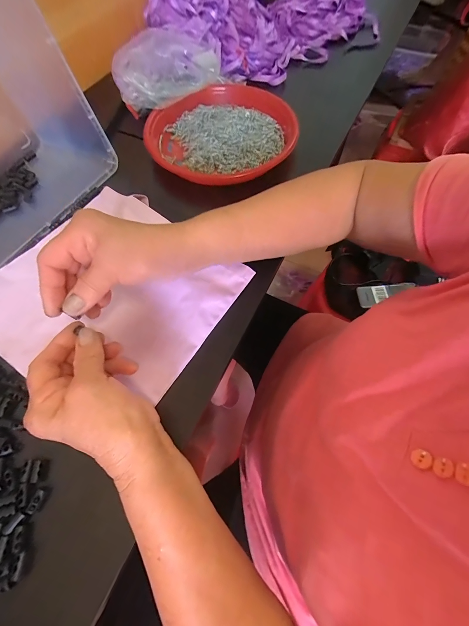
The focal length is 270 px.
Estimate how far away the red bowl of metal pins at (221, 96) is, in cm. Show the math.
Opposite edges: (143, 134), (299, 134)
Actual size ≈ 25.2 cm
Size in pixels = 299 − 143 = 156 px
Depth = focal length × actual size ÷ size in pixels = 270 × 25.2 ÷ 156 = 43.6 cm
